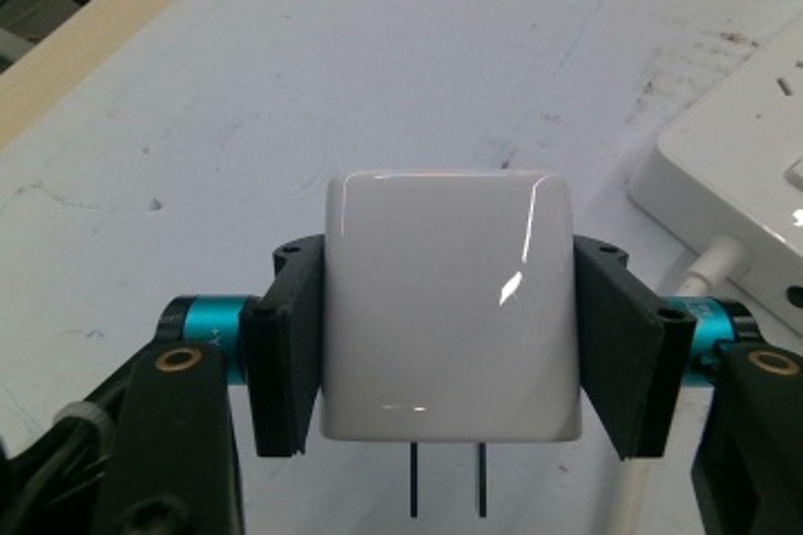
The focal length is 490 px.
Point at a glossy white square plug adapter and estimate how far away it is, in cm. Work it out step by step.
Location: (451, 357)
Edges: (451, 174), (451, 440)
Apparent size = 440 - 174 = 266 px
Physical size: about 4.4 cm
Distance from the camera = focal length * physical size / apparent size = 490 * 4.4 / 266 = 8.1 cm
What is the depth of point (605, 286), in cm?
7.1
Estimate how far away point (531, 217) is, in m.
0.081
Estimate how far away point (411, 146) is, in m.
0.210
